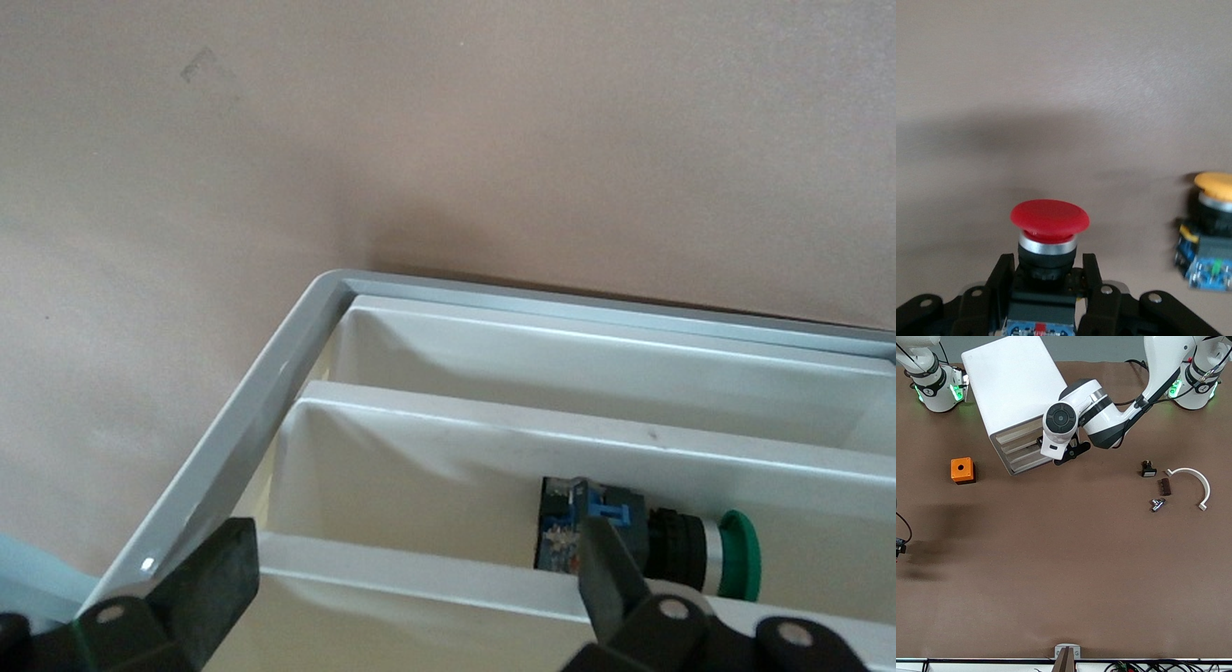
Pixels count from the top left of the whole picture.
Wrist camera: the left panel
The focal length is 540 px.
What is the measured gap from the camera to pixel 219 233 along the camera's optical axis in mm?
281

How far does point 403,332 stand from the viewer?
0.260 meters

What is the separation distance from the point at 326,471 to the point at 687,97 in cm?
20.5

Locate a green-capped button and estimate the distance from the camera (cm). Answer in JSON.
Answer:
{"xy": [657, 532], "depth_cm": 19.5}

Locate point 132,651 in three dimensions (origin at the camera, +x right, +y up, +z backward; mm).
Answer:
(-55, -53, -93)

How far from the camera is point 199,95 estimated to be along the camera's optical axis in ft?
0.795

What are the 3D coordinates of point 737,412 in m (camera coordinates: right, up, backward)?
(0.137, -0.034, -0.260)

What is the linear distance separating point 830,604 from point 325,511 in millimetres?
211

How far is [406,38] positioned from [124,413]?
0.316m

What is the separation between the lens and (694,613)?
0.103m

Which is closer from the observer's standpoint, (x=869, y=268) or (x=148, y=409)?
(x=869, y=268)

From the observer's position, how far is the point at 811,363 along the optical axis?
241mm

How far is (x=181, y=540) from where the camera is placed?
0.473 ft

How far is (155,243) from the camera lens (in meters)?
0.292

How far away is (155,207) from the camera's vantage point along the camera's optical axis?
27.9 centimetres

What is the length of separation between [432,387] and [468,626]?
13.3 centimetres

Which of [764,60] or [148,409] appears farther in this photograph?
[148,409]

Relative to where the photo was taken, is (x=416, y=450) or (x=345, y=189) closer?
(x=416, y=450)
